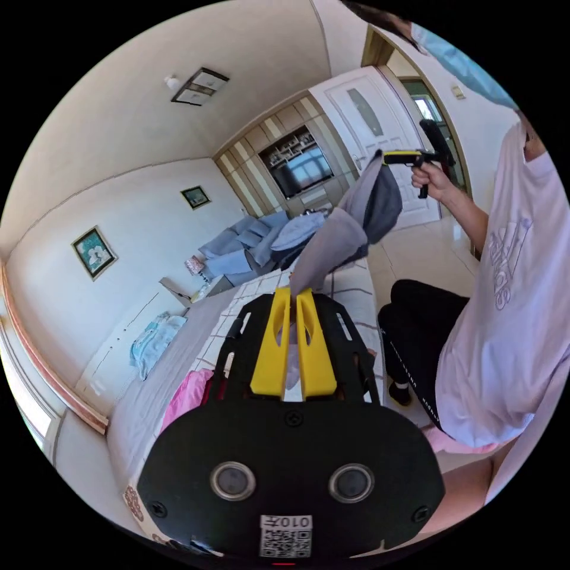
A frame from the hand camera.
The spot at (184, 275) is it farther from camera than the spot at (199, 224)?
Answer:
No.
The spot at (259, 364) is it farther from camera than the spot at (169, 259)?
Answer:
No.
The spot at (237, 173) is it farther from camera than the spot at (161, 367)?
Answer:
Yes.
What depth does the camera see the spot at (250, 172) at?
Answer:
~12 feet.
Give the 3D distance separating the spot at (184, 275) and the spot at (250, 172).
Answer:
~10 feet.
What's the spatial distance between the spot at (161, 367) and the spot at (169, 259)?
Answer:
~6 feet.
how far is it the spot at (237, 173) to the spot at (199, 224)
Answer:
~6 feet.
